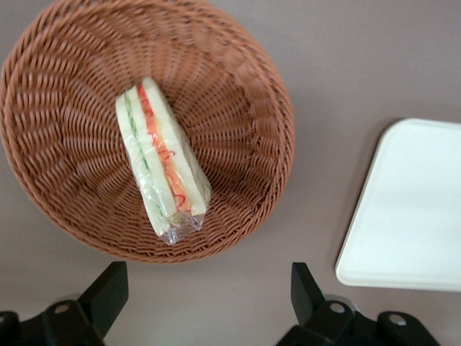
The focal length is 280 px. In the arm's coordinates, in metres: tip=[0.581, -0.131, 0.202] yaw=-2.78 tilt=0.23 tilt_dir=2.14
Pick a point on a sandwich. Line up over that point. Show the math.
Sandwich: pixel (161, 158)
Spot straight below the gripper: (213, 158)
Error right in the image: about -0.045 m
Error up in the image: about 0.031 m
Image right, in the arm's axes = (cos(yaw), sin(yaw)) = (cos(-2.78), sin(-2.78)) = (-0.935, -0.354)
Image up, in the arm's axes = (-sin(yaw), cos(yaw)) = (0.354, -0.935)
Move = error right * image right + error up * image up = -0.045 * (-0.935, -0.354) + 0.031 * (0.354, -0.935) = (0.053, -0.013) m
Target = tip + move = (0.581, -0.131) + (0.053, -0.013) = (0.634, -0.144) m
Length of the move = sqrt(0.053^2 + (-0.013)^2) = 0.055 m
Lined up before the move (within 0.02 m)? 0.055 >= 0.02, so no
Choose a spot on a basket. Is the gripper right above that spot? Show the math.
Basket: pixel (238, 94)
Spot straight below the gripper: (213, 158)
Error right in the image: about 0.029 m
Error up in the image: about 0.078 m
Image right, in the arm's axes = (cos(yaw), sin(yaw)) = (cos(-2.78), sin(-2.78)) = (-0.935, -0.354)
Image up, in the arm's axes = (-sin(yaw), cos(yaw)) = (0.354, -0.935)
Move = error right * image right + error up * image up = 0.029 * (-0.935, -0.354) + 0.078 * (0.354, -0.935) = (0.000, -0.083) m
Target = tip + move = (0.581, -0.131) + (0.000, -0.083) = (0.581, -0.214) m
Length of the move = sqrt(0.000^2 + (-0.083)^2) = 0.083 m
Lined up (within 0.02 m)? 0.083 >= 0.02, so no
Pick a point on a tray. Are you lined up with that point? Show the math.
Tray: pixel (407, 208)
Spot straight below the gripper: (213, 158)
Error right in the image: about 0.273 m
Error up in the image: about -0.085 m
Image right, in the arm's axes = (cos(yaw), sin(yaw)) = (cos(-2.78), sin(-2.78)) = (-0.935, -0.354)
Image up, in the arm's axes = (-sin(yaw), cos(yaw)) = (0.354, -0.935)
Move = error right * image right + error up * image up = 0.273 * (-0.935, -0.354) + (-0.085) * (0.354, -0.935) = (-0.285, -0.017) m
Target = tip + move = (0.581, -0.131) + (-0.285, -0.017) = (0.296, -0.148) m
Length of the move = sqrt((-0.285)^2 + (-0.017)^2) = 0.286 m
Lined up (within 0.02 m)? 0.286 >= 0.02, so no
